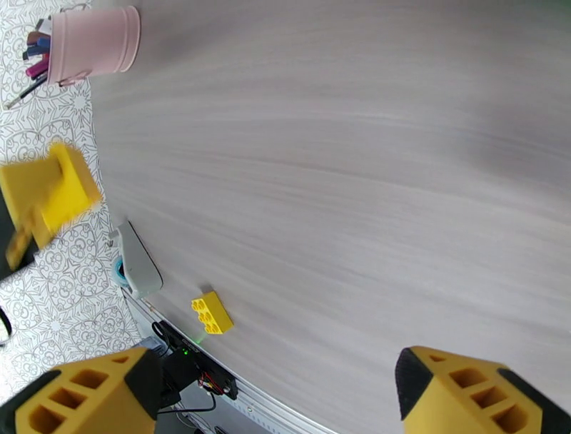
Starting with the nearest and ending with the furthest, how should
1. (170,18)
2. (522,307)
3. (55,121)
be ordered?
(522,307) → (170,18) → (55,121)

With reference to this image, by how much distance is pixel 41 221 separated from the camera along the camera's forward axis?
0.139 meters

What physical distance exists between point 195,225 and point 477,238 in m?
0.261

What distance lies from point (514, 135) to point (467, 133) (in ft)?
0.090

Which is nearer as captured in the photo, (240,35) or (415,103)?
(415,103)

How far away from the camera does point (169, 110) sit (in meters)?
0.272

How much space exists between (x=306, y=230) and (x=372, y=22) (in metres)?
0.147

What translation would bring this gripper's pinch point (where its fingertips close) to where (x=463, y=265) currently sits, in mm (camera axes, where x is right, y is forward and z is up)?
(103, 60, 22)

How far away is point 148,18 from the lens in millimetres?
249

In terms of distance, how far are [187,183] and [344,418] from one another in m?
0.306

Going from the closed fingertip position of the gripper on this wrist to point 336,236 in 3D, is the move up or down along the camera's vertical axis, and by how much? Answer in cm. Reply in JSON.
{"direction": "up", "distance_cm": 3.8}

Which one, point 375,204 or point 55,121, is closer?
point 375,204

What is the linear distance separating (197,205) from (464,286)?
0.247m

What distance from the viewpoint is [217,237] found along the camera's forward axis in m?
0.291

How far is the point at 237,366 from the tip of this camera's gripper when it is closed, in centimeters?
33.0

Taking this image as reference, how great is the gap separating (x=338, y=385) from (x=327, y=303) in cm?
10.1

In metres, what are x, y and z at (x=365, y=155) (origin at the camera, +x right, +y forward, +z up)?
(0.048, 0.168, 0.038)

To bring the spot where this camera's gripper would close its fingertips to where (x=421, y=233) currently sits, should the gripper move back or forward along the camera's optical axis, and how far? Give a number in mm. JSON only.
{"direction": "forward", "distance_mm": 72}

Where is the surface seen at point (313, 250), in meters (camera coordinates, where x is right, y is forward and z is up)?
(0.022, 0.219, -0.022)

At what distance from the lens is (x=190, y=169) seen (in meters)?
0.281

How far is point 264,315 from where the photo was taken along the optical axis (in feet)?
0.945

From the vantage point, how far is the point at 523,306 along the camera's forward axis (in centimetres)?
12.8

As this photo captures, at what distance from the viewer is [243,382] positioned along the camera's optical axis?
1.261 feet

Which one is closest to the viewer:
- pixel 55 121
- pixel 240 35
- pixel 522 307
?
pixel 522 307

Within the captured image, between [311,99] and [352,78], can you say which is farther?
[311,99]

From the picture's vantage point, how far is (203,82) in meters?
0.230

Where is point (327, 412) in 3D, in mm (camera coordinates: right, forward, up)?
(51, 287, -220)
